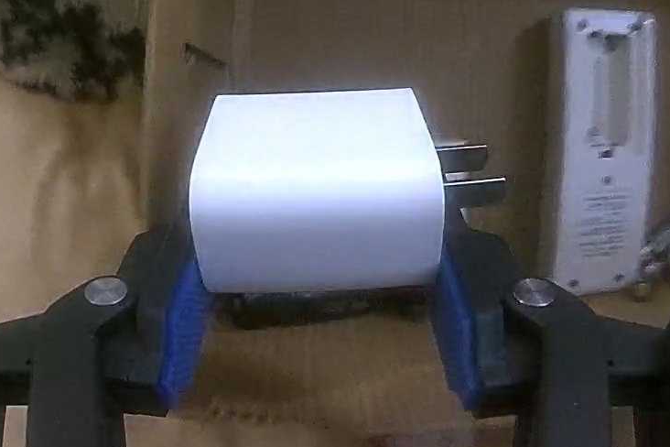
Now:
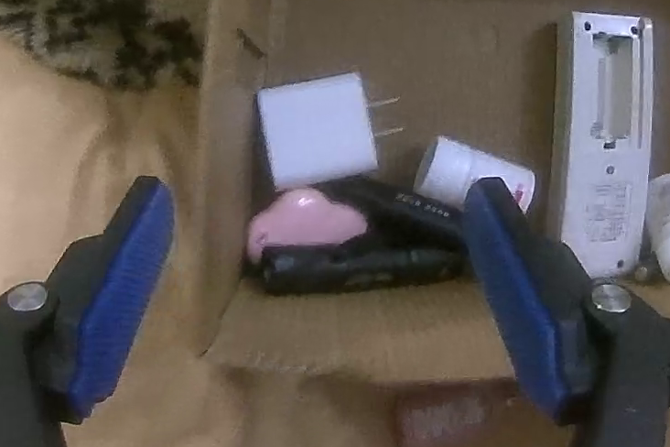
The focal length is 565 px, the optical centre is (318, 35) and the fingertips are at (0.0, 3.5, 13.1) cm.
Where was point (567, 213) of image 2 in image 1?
[560, 227]
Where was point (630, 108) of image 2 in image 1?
[628, 112]
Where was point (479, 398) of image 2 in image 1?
[468, 424]
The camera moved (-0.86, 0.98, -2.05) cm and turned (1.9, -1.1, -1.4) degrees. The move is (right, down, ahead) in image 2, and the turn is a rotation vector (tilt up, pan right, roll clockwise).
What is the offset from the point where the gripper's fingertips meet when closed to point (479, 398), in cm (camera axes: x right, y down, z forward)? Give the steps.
Same point in image 1: (468, 424)
Lens distortion: too large to triangulate
Depth ≈ 19.8 cm
Right of the camera ≈ 6.9 cm
Down from the camera ≈ 15.6 cm
Offset = (right, down, depth) - fingertips = (6.9, 15.6, 19.8) - (0.0, 3.5, 13.1) = (6.9, 12.1, 6.7) cm
Between the fingers? no
